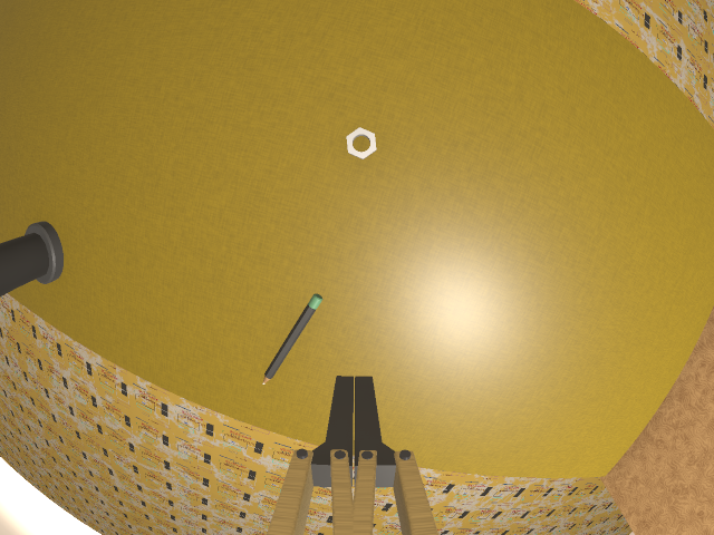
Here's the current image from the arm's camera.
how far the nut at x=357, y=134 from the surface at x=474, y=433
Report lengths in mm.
I'd say 396 mm.

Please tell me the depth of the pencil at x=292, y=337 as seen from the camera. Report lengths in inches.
It's 13.4 in away.

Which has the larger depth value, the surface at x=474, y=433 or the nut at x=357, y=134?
The farther one is the surface at x=474, y=433.

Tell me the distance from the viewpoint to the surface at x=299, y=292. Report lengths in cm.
33.7 cm, roughly.

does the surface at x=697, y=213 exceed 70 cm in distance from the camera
No

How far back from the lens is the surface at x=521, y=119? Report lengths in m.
Close to 0.282 m.

